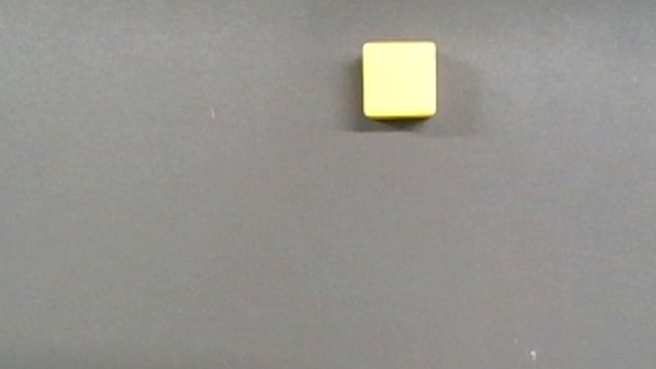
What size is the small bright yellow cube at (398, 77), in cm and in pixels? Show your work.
Real span ~ 5.2 cm
Edges: (398, 42), (398, 118)
Span in pixels = 118 - 42 = 76 px
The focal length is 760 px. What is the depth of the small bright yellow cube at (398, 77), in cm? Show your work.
Depth = focal length * real span / span in pixels = 760 * 5.2 / 76 = 52.0 cm
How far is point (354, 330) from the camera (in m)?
0.598
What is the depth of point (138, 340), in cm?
60.8
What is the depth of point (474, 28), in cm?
56.3
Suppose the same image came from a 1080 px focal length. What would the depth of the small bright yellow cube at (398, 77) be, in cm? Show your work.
Depth = focal length * real span / span in pixels = 1080 * 5.2 / 76 = 73.9 cm
